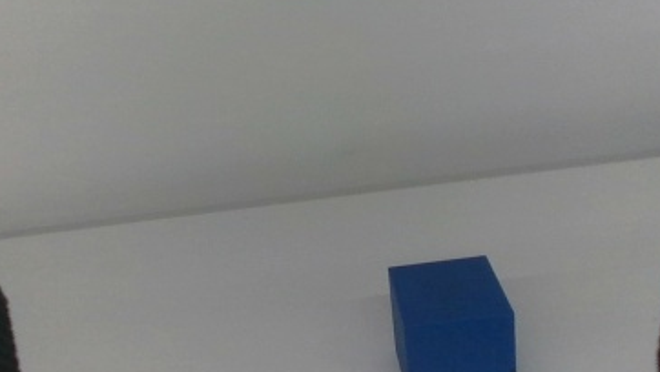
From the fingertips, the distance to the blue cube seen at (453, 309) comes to 10.5 inches.
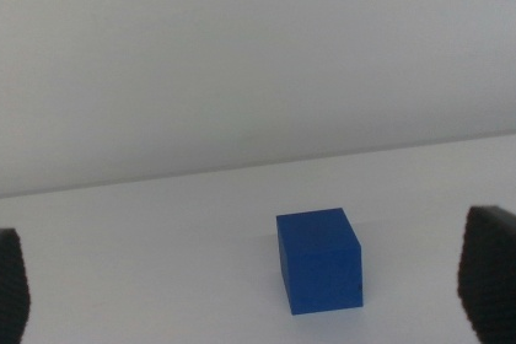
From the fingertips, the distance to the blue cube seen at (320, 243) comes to 10.5 inches.
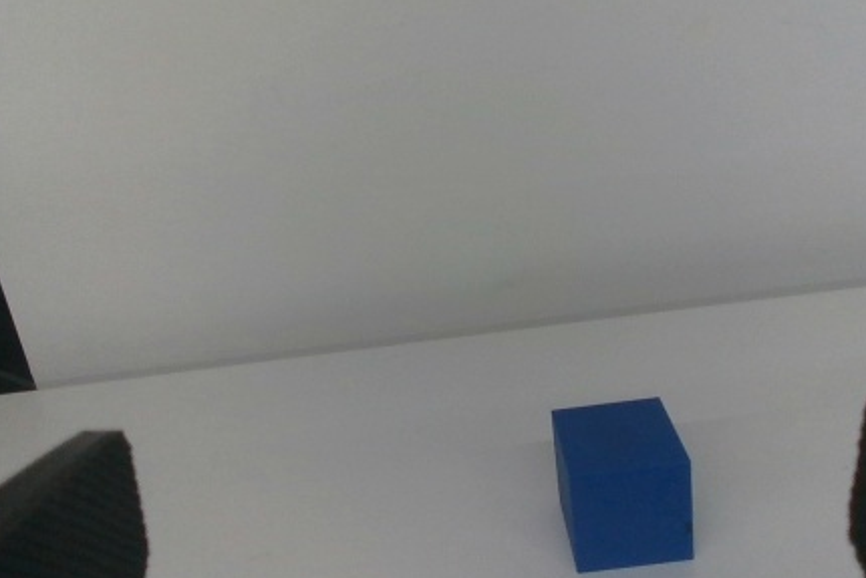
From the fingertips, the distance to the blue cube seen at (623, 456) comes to 10.5 inches.
